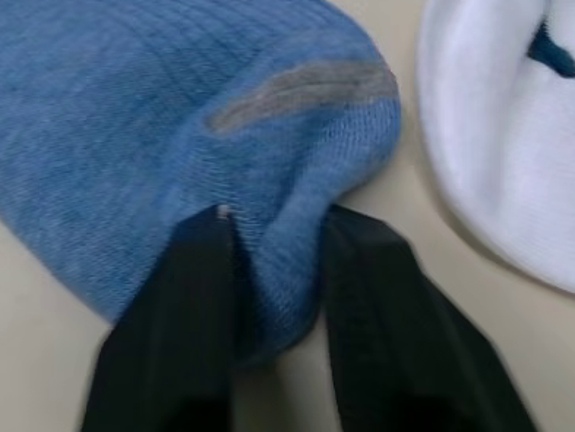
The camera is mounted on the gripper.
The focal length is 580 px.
How much farther away does point column 460, row 49 sit than point column 227, row 254?
Answer:
about 3.9 centimetres
How much farther away does point column 78, row 28 sit than point column 92, row 419?
Answer:
about 4.8 centimetres
How far off is point column 422, row 229 from whoever took this picture?
Answer:
about 11.0 centimetres
How far does point column 460, row 49 sit from point column 422, row 229?
Answer:
about 3.8 centimetres
Can you tell how far point column 27, row 122 is from the camera?
Answer:
about 10.1 centimetres
